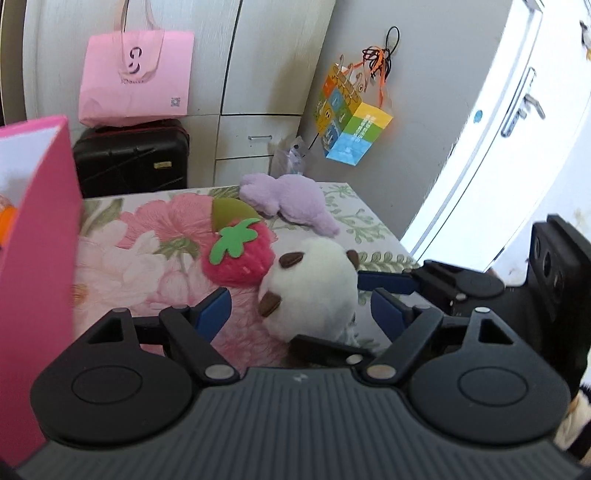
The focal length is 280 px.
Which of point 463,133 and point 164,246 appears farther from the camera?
point 463,133

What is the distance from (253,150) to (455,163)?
2.521ft

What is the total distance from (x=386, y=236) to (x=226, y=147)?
82.4 cm

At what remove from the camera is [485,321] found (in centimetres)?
7.7

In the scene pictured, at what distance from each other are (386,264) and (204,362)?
27.6cm

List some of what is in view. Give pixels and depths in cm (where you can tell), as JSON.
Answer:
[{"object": "white door", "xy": [509, 110], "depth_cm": 49.4}, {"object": "pink box", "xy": [40, 258]}, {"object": "colourful paper bag", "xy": [351, 122], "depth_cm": 65.9}, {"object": "red strawberry plush", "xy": [243, 256], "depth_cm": 21.8}, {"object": "lilac plush", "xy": [291, 203], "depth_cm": 30.4}, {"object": "round white plush", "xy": [314, 288], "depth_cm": 17.4}]

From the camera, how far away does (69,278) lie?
0.555 ft

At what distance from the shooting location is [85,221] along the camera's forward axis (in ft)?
0.749

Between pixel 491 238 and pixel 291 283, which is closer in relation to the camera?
pixel 291 283

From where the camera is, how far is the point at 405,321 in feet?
0.328

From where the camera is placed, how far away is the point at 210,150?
3.191ft

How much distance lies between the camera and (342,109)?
0.691m

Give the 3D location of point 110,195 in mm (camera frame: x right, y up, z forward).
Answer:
(-514, 91, 626)

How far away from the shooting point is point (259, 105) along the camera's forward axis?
94.3 centimetres

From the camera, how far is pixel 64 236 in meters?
0.169

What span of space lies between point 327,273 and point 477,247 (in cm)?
111.8

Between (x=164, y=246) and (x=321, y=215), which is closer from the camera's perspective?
(x=164, y=246)

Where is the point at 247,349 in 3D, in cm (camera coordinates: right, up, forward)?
(-3.9, -9.2, 19.3)
